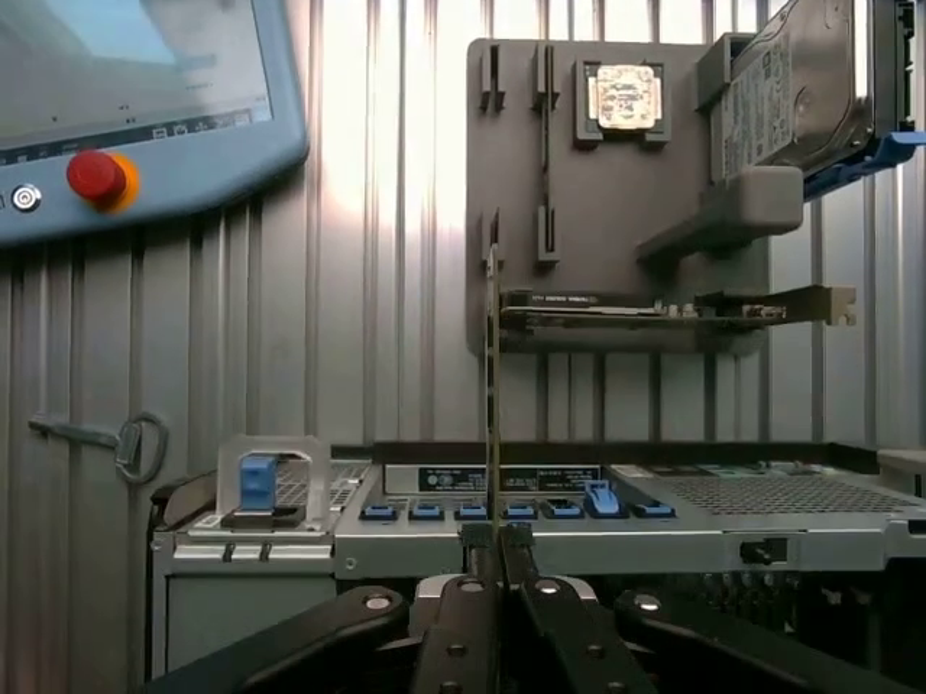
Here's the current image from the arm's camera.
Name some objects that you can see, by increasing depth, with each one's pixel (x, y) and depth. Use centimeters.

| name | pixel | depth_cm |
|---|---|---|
| metal bracket with blue latch | [897, 148] | 24.0 |
| metal server chassis | [844, 521] | 24.4 |
| gray plastic holder | [760, 201] | 25.5 |
| gray plastic holder | [316, 456] | 25.7 |
| silver hard drive | [799, 94] | 29.3 |
| blue touchscreen control panel | [120, 113] | 35.3 |
| gray plastic holder | [714, 71] | 37.1 |
| gray metal door handle | [125, 446] | 37.8 |
| CPU processor chip | [627, 97] | 37.9 |

